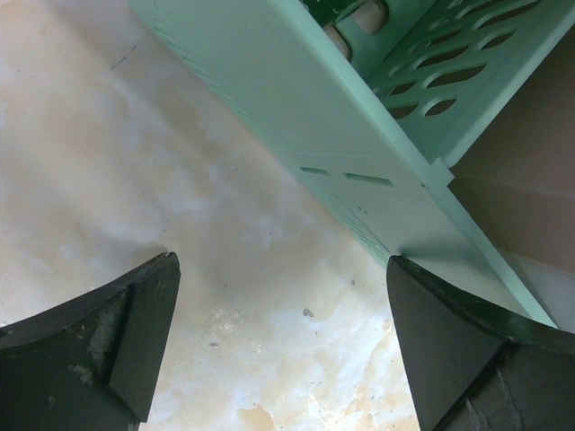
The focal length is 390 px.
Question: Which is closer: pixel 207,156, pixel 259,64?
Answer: pixel 259,64

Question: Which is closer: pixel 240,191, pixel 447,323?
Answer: pixel 447,323

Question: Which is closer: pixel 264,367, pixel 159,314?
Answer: pixel 159,314

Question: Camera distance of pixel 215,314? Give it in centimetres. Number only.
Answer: 16.4

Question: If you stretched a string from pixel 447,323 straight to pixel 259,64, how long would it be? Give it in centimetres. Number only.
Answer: 7.8

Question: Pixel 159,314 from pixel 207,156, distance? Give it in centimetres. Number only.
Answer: 6.2

